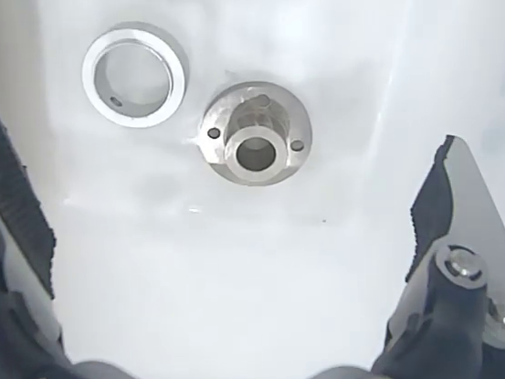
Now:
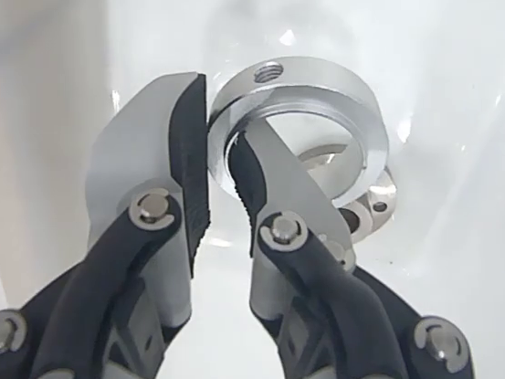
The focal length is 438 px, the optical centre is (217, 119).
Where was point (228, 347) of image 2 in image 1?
[173, 332]
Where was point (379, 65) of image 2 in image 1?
[288, 15]
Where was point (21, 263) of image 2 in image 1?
out of view
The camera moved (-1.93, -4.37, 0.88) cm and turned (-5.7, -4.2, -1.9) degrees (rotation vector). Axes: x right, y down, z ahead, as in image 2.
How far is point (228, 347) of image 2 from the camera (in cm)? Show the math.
Match in image 1: (173, 332)
Lens distortion: small
Without the rotation = (173, 332) rotated by (5.7, 4.2, 1.9) degrees = (200, 279)
Disparity in y = 279 - 347 = -68 px
Pixels from centre = 279 - 119 = 160 px
Depth = (focal length · move down - pixels from centre · move ahead) / disparity = (438 · (-4.37) - 160 · 0.88) / (-68) = (-1914.06 - 140.8) / (-68) = -2054.86 / (-68) = 30.2 cm
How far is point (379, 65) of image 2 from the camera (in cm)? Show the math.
Match in image 1: (288, 15)
Lens distortion: small
Without the rotation = (288, 15) rotated by (5.7, 4.2, 1.9) degrees = (328, -31)
Disparity in y = -31 - 65 = -96 px
Pixels from centre = -31 - 119 = -150 px
Depth = (focal length · move down - pixels from centre · move ahead) / disparity = (438 · (-4.37) - (-150) · 0.88) / (-96) = (-1914.06 - (-132)) / (-96) = -1782.06 / (-96) = 18.6 cm
